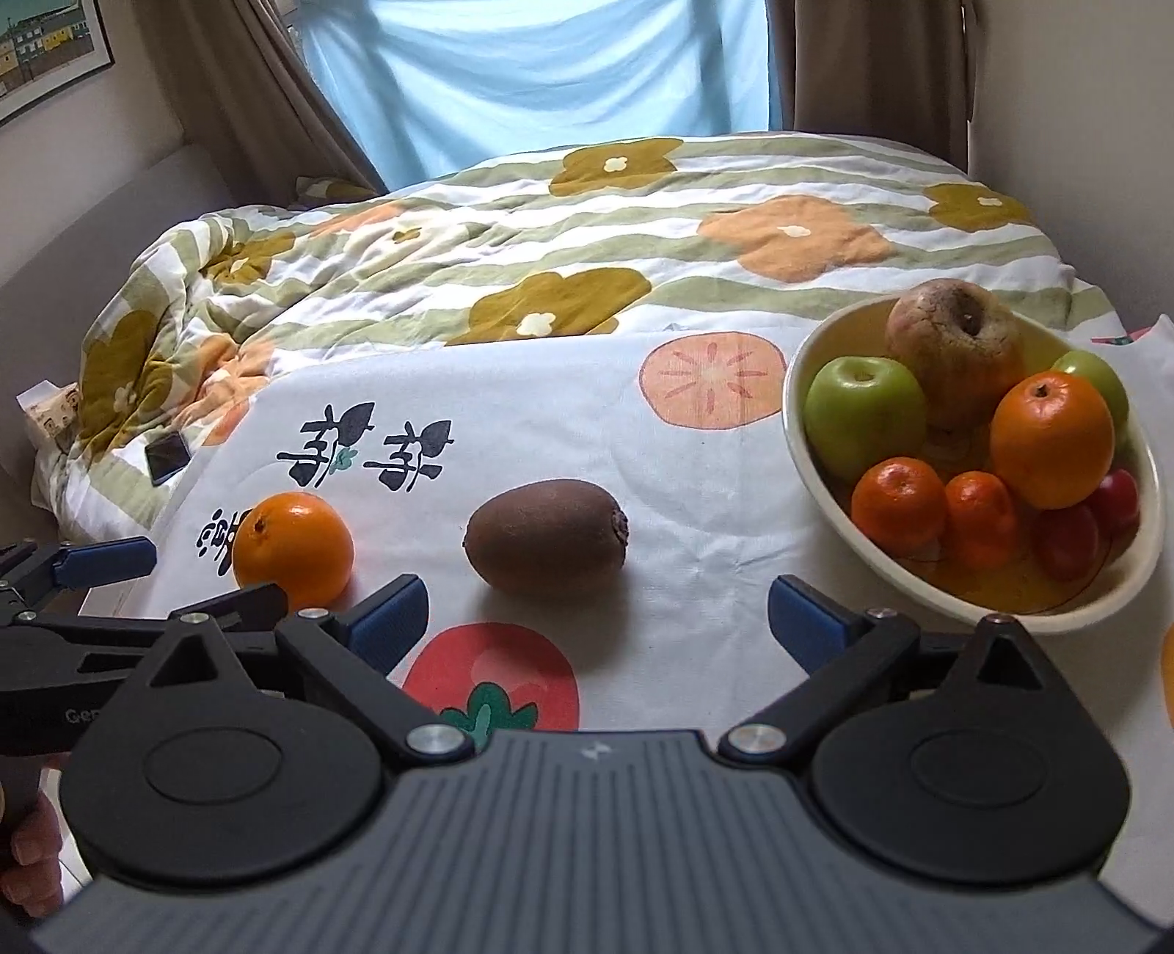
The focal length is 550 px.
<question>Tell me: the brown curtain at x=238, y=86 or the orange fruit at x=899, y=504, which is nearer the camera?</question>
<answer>The orange fruit</answer>
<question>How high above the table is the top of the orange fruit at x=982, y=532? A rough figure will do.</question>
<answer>40 mm</answer>
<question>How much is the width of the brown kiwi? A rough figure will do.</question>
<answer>46 mm</answer>
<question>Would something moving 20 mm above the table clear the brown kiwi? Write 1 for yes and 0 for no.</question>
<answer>0</answer>
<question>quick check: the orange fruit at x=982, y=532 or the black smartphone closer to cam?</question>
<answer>The orange fruit</answer>
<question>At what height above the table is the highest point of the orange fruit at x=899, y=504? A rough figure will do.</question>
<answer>49 mm</answer>
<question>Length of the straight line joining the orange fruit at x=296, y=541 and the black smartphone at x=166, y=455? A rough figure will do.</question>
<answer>741 mm</answer>
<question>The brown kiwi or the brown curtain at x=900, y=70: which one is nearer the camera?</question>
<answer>The brown kiwi</answer>
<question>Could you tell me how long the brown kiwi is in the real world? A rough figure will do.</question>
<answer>66 mm</answer>
